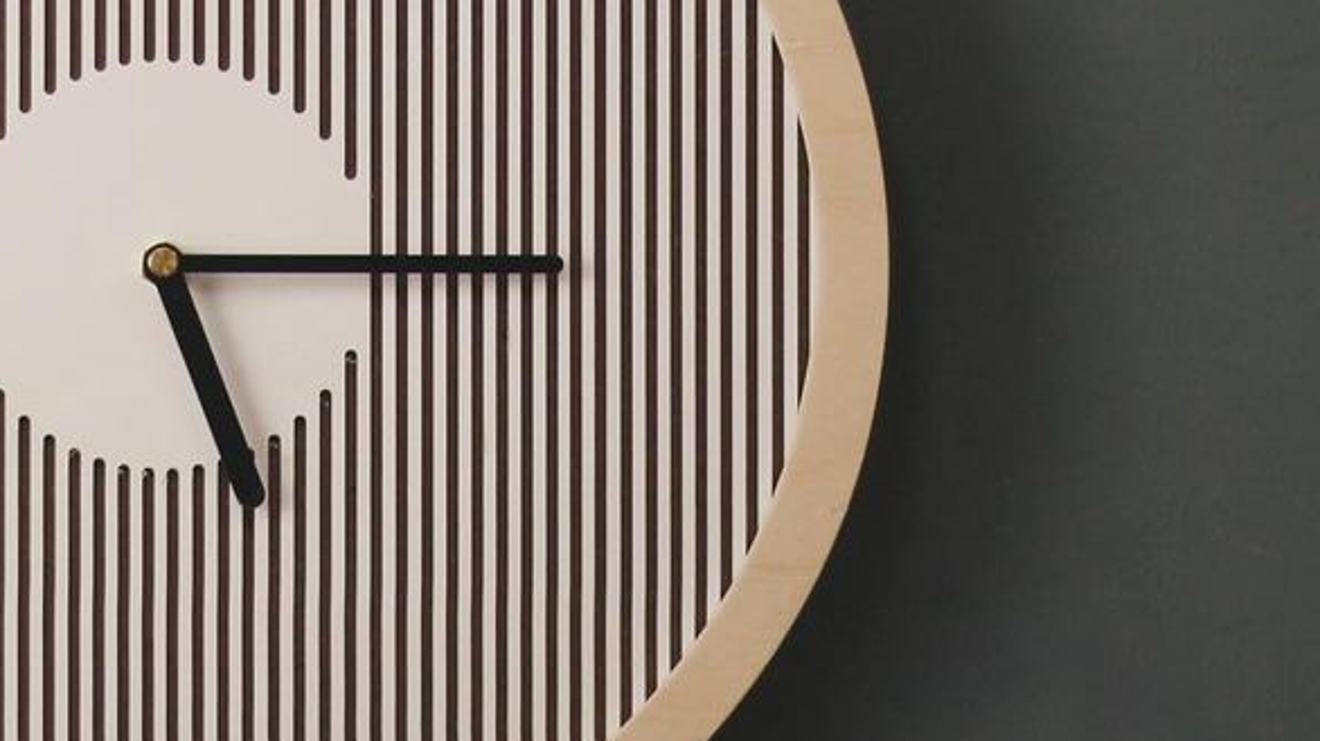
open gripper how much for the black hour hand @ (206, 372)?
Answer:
0.3 inches
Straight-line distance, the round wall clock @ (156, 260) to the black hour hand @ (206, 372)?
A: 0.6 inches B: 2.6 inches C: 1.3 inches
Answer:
C
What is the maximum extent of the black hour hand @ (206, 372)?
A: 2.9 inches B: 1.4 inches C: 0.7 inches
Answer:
A
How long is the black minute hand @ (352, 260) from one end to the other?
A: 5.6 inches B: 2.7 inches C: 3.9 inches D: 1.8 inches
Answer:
C
